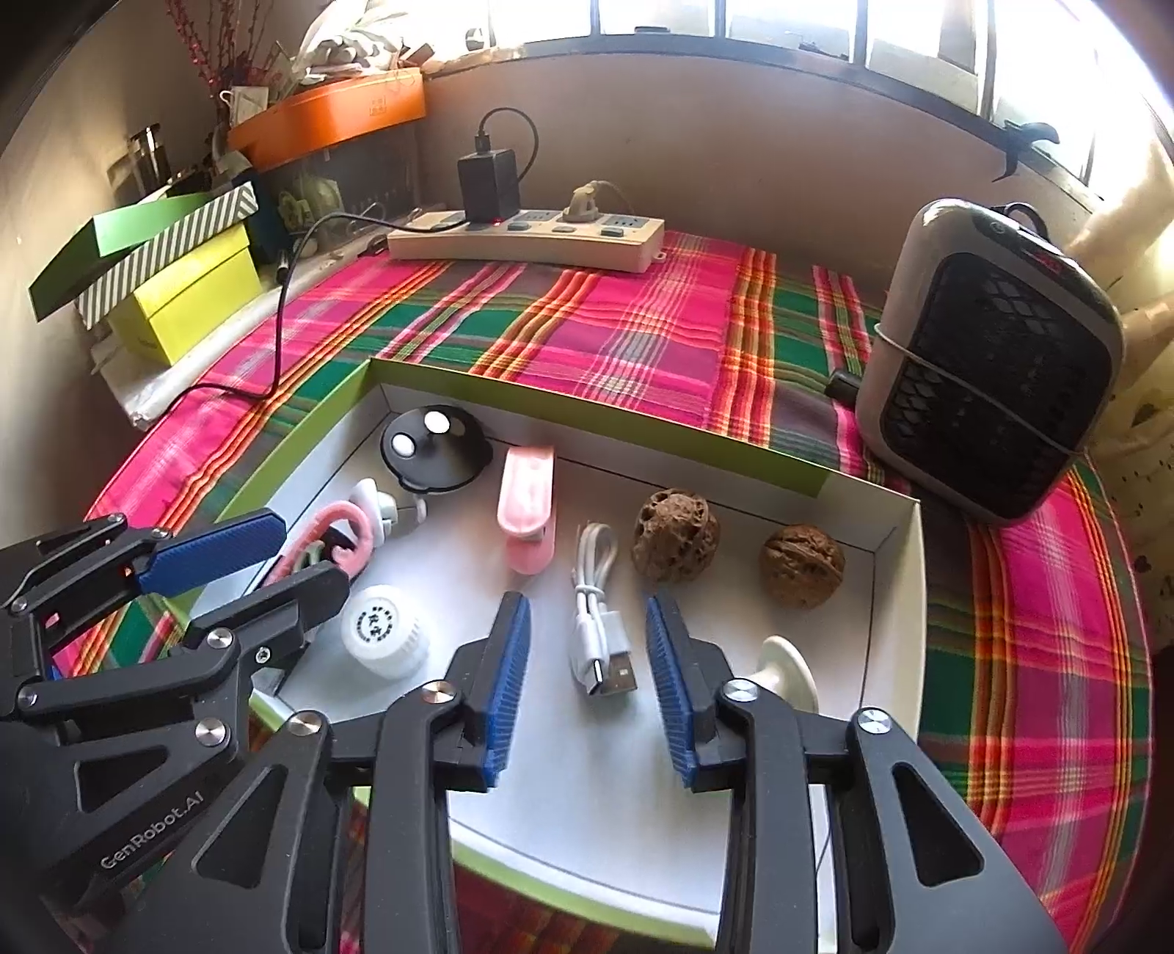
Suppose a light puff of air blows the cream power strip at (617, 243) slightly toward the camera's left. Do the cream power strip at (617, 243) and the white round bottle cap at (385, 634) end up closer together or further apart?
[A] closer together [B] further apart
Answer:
A
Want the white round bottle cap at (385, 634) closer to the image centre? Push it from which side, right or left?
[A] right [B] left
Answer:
B
